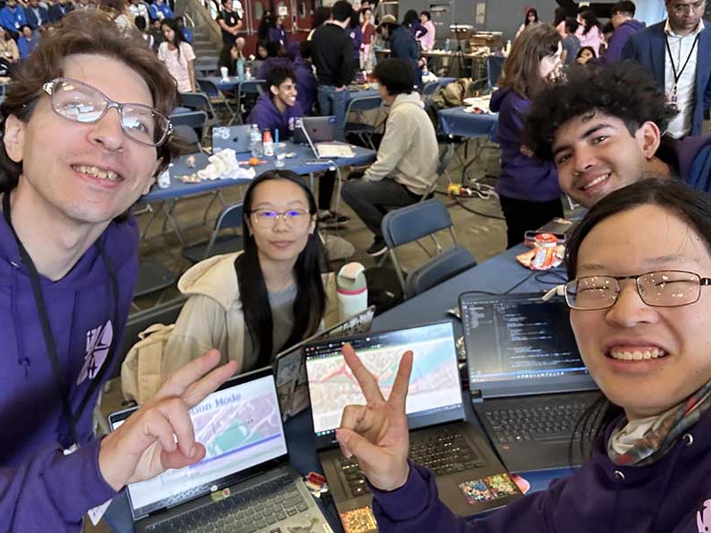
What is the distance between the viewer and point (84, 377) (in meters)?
1.39

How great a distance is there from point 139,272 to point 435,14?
13.8 metres

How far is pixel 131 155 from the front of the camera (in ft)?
3.89

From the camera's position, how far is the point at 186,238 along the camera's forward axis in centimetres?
460

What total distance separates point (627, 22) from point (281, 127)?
14.3 ft

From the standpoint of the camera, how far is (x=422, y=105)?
13.8 feet

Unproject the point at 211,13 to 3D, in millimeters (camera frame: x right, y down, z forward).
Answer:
(-3558, -6266, 13240)

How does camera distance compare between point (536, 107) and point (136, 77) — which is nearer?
point (136, 77)

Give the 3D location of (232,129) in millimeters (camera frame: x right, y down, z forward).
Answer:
(-984, -1097, 4269)

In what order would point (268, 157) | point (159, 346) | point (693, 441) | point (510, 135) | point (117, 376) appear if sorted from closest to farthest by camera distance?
point (693, 441)
point (159, 346)
point (117, 376)
point (510, 135)
point (268, 157)

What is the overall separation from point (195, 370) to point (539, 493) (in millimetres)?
761

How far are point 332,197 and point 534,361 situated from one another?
4030 millimetres

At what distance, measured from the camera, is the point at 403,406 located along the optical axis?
108 centimetres

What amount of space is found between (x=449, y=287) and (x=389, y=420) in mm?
1225

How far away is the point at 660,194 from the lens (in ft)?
3.16

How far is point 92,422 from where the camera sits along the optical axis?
5.04 ft

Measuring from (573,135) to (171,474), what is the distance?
5.13ft

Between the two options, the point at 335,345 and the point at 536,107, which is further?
the point at 536,107

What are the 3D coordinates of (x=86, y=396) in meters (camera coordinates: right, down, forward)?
(-0.70, 0.34, 1.40)

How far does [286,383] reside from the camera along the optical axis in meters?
1.40

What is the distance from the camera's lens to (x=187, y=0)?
534 inches

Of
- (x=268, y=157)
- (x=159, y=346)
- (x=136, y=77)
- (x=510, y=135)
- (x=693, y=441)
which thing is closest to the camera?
(x=693, y=441)

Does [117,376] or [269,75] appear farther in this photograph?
[269,75]
